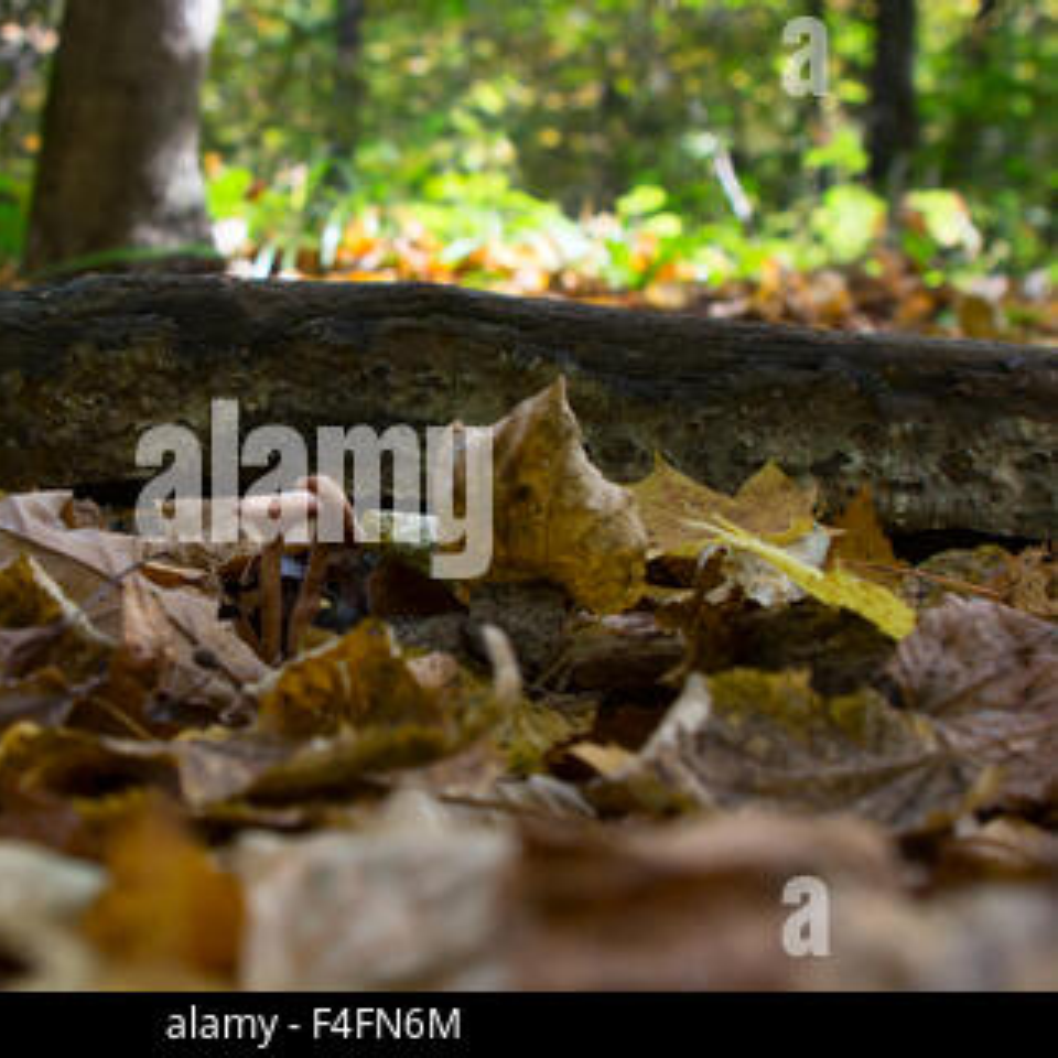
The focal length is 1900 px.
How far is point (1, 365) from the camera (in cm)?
53.2
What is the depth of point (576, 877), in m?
0.261
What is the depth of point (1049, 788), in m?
0.352
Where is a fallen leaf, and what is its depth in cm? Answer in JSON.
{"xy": [795, 755], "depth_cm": 34.4}
